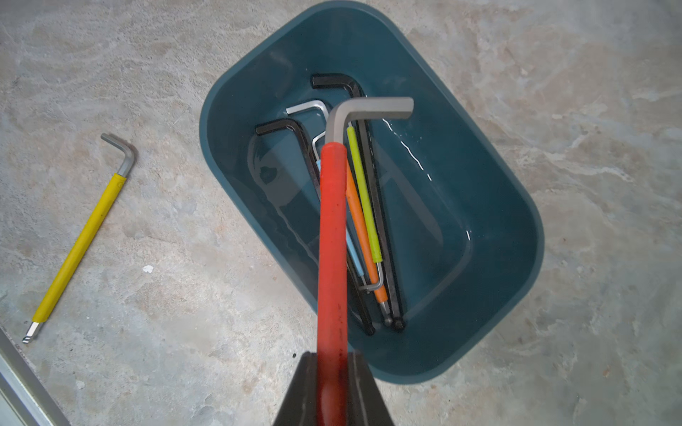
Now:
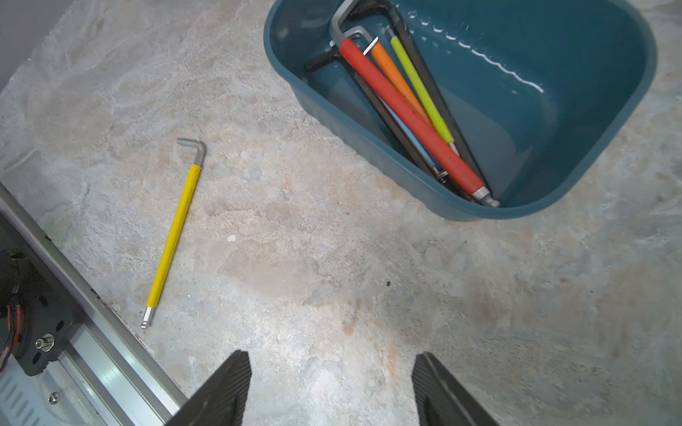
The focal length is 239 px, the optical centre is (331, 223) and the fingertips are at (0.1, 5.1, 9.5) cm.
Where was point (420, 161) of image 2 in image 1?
[350, 266]
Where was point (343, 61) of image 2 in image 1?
[296, 133]
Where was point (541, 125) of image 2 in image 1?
[458, 261]
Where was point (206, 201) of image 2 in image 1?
[126, 219]
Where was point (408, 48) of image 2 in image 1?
[362, 142]
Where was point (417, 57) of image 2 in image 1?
[369, 154]
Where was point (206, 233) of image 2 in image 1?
[120, 255]
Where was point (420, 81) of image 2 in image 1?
[366, 179]
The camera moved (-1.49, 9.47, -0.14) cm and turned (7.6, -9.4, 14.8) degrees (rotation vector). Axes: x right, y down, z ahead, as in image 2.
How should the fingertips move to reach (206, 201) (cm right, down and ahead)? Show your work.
Same point in image 1: (126, 219)
Lens distortion: small
Corrected for the turn = (126, 219) rotated by (-7.6, 9.4, -14.8) degrees = (192, 292)
Parallax in y = 292 - 201 = 91 px
Pixels from centre = 292 - 223 = 69 px
Depth = (focal length · move down - pixels from centre · move ahead) / parallax = (239 · 9.47 - 69 · (-0.14)) / 91 = (2263.33 - (-9.66)) / 91 = 2272.99 / 91 = 25.0 cm
Right of the camera = (x - centre x) · depth / focal length = (206 - 331) · 25.0 / 239 = -13.1 cm
Down from the camera = (y - centre y) · depth / focal length = (201 - 223) · 25.0 / 239 = -2.3 cm
From the fingertips = (right, down, depth) - fingertips = (-13.1, -2.3, 25.0) - (0.1, 5.1, 9.5) = (-13.2, -7.4, 15.5) cm
Is that point where the fingertips would close? no
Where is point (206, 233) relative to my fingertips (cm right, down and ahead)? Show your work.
Same point in image 1: (120, 255)
Lens distortion: small
Corrected for the turn = (120, 255) rotated by (-7.6, 9.4, -14.8) degrees = (192, 327)
Parallax in y = 327 - 233 = 94 px
Pixels from centre = 327 - 223 = 104 px
Depth = (focal length · move down - pixels from centre · move ahead) / parallax = (239 · 9.47 - 104 · (-0.14)) / 94 = (2263.33 - (-14.56)) / 94 = 2277.89 / 94 = 24.2 cm
Right of the camera = (x - centre x) · depth / focal length = (206 - 331) · 24.2 / 239 = -12.7 cm
Down from the camera = (y - centre y) · depth / focal length = (233 - 223) · 24.2 / 239 = 1.0 cm
From the fingertips = (right, down, depth) - fingertips = (-12.7, 1.0, 24.2) - (0.1, 5.1, 9.5) = (-12.8, -4.1, 14.7) cm
Is that point where the fingertips would close? no
